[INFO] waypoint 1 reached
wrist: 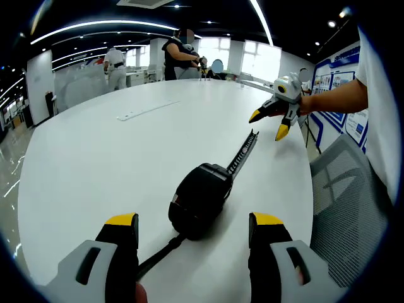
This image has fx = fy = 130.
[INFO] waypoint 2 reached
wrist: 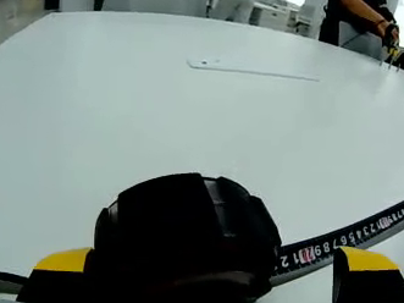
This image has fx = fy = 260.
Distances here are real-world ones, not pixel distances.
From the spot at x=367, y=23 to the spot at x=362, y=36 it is 9 centimetres.
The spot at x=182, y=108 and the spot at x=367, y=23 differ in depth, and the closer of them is the spot at x=182, y=108.
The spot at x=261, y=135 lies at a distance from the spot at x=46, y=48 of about 48 centimetres.
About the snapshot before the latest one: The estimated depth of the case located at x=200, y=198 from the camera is 12 centimetres.
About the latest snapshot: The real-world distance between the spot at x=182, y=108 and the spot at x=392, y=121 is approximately 44 centimetres.
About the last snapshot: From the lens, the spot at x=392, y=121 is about 44 centimetres away.
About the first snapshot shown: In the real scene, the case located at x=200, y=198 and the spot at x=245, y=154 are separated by 21 centimetres, point to point.
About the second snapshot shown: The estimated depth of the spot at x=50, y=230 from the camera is 16 centimetres.
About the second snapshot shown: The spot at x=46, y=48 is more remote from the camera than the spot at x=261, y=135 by 14 centimetres.
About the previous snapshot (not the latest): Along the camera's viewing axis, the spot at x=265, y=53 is 375 centimetres out.
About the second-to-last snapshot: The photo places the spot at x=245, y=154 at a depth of 29 centimetres.
